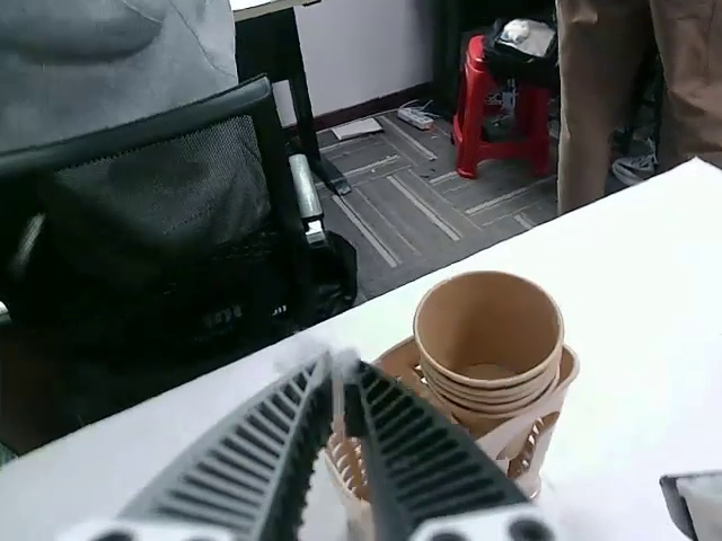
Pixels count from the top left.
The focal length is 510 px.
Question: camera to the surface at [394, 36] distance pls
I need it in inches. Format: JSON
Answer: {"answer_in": 86.6}

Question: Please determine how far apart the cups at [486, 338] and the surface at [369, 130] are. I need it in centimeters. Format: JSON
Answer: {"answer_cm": 208.9}

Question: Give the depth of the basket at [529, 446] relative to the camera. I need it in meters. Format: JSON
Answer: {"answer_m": 0.316}

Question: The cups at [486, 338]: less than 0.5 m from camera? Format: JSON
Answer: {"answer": true}

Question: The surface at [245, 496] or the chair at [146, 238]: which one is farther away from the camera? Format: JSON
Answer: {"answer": "chair at [146, 238]"}

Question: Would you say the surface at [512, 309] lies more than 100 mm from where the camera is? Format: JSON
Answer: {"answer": true}

